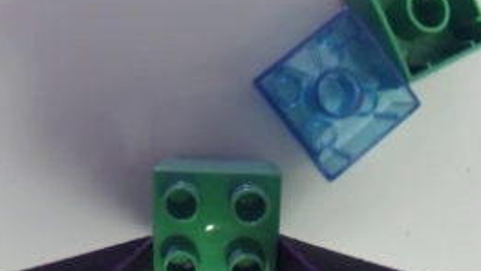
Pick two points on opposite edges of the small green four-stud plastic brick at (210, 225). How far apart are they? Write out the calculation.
Real size ≈ 2.9 cm
Endpoints: (152, 225), (278, 225)
Apparent size = 278 - 152 = 126 px
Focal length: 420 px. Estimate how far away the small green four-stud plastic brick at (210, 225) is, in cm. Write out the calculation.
Distance from the camera = focal length × real size / apparent size = 420 × 2.9 / 126 = 9.7 cm
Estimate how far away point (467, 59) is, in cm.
11.8
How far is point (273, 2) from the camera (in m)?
0.120
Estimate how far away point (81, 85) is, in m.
0.123
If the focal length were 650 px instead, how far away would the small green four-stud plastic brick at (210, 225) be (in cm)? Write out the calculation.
Distance from the camera = focal length × real size / apparent size = 650 × 2.9 / 126 = 15.0 cm
